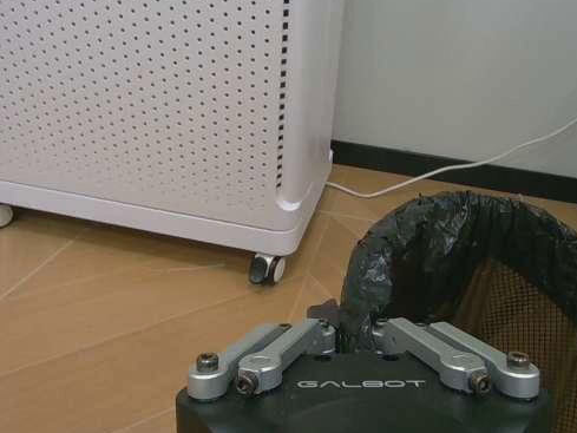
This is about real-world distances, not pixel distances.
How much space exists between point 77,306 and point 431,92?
78.8cm

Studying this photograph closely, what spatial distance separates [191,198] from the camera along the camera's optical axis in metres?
0.69

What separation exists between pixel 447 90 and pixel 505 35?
0.15 meters

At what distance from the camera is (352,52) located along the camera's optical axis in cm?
99.2

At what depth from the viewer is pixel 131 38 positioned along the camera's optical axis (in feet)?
1.94

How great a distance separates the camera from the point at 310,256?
2.636 feet

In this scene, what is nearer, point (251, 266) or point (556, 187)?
point (251, 266)

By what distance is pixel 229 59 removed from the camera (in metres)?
0.57

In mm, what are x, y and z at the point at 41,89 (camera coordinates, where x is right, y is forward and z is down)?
(-341, 664, -177)

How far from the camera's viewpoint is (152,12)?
56.7cm

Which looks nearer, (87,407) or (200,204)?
(87,407)

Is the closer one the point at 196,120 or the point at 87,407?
the point at 87,407

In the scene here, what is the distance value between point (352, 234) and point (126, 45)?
1.603 feet

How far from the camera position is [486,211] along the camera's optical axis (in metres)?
0.26

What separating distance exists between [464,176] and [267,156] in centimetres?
61.2

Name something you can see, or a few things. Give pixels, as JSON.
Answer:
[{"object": "white power cable", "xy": [472, 165]}]

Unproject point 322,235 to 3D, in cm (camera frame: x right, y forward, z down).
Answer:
(6.4, 86.0, 3.5)

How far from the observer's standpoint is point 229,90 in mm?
590
